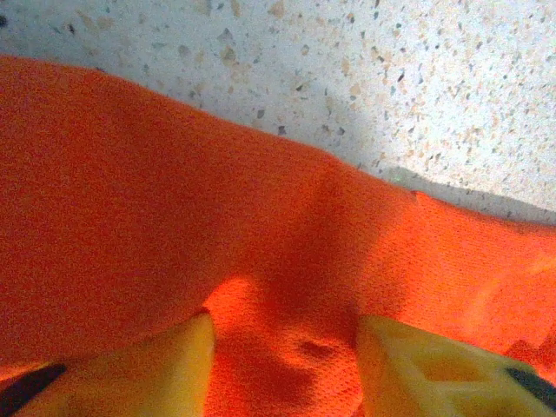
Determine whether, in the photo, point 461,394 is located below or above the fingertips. Below
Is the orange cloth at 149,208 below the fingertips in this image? No
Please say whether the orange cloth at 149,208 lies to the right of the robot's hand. No
